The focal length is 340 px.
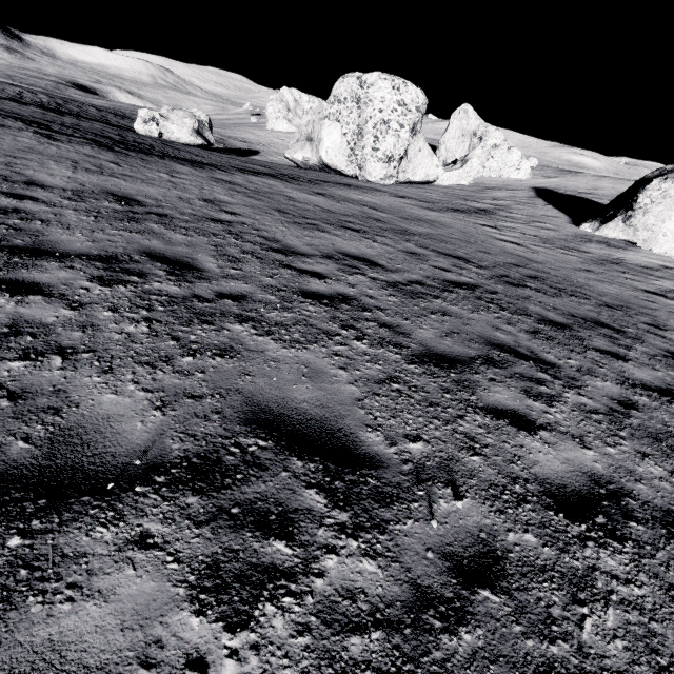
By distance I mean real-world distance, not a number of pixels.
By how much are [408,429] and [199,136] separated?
3353cm

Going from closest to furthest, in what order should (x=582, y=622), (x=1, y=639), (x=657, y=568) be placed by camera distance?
(x=1, y=639), (x=582, y=622), (x=657, y=568)

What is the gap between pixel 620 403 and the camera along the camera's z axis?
476cm

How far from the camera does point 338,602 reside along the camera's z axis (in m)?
1.88

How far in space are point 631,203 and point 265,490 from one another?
25889 millimetres

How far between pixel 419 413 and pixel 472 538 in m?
1.28

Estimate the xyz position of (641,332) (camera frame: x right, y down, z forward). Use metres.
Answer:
(7.43, -0.12, 8.21)

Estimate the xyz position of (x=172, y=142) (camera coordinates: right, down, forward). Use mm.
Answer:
(-12204, -14387, 24953)

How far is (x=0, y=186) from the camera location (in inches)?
262

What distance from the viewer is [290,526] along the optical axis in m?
2.19

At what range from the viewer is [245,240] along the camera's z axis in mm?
7184

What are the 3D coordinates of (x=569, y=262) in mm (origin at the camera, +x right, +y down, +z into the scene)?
(9641, -3083, 13992)

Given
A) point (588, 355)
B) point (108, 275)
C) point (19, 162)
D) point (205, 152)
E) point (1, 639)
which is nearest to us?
point (1, 639)

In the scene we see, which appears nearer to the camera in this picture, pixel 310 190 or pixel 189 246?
pixel 189 246

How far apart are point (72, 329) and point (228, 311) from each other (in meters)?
1.63

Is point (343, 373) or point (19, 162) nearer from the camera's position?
point (343, 373)

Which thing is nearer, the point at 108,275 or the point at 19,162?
the point at 108,275

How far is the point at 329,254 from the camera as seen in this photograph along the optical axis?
7699 mm

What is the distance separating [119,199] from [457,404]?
330 inches

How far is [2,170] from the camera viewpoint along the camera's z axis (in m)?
7.67

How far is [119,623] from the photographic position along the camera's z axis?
1609 mm

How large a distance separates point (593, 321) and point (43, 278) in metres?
10.4

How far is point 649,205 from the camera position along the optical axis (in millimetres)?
18516
